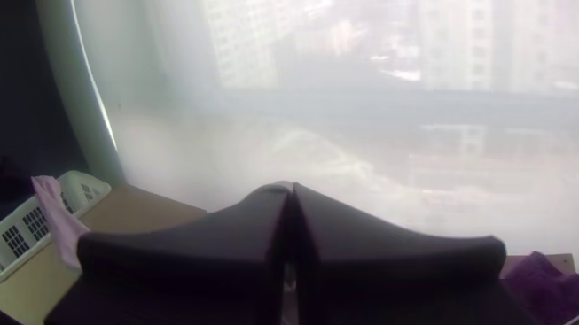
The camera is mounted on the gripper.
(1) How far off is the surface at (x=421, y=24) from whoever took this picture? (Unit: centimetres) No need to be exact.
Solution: 48
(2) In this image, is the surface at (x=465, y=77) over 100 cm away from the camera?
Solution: No
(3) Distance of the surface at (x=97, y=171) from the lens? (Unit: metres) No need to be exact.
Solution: 1.53
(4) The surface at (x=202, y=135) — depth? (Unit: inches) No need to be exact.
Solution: 36
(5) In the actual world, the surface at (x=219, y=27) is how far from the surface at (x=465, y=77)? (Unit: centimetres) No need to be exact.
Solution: 57
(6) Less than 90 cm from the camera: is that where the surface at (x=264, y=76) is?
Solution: Yes
